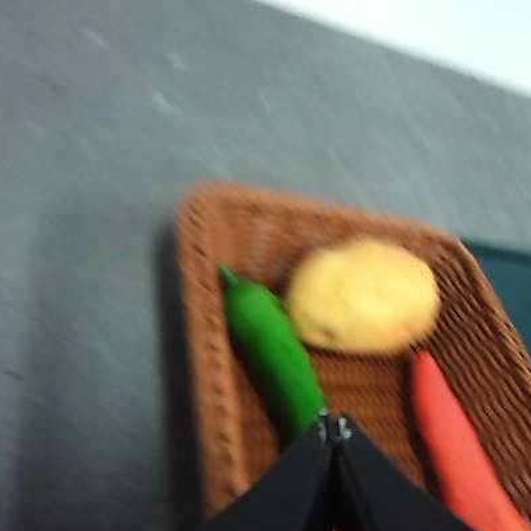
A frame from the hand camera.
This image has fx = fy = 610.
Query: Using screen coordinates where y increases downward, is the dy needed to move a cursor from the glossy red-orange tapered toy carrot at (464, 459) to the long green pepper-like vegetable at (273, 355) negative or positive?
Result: negative
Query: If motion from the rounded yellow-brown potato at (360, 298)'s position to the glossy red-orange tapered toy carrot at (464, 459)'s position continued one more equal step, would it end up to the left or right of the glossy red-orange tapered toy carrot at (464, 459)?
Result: right
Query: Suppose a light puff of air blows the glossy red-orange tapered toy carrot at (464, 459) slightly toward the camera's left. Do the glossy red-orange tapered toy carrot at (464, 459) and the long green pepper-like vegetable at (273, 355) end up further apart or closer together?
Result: closer together
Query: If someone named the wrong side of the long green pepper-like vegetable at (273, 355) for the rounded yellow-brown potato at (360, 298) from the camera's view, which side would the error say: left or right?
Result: left
